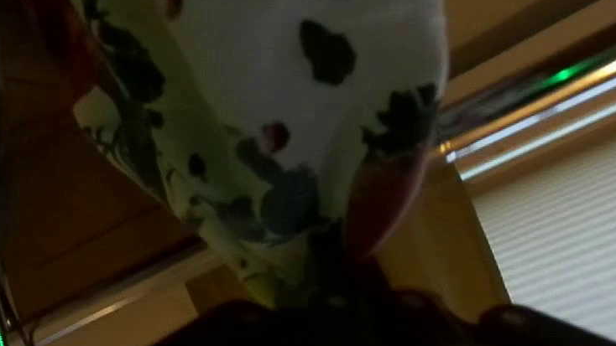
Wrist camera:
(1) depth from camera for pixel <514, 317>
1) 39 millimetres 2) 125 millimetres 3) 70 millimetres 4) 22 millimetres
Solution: 2)
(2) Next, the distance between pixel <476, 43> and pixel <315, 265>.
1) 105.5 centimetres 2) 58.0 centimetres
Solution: 1)
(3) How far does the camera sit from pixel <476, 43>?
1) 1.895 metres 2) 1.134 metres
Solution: 2)
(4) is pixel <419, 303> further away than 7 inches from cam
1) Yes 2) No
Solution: 2)
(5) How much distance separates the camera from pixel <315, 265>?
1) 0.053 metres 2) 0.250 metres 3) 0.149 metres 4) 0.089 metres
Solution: 3)
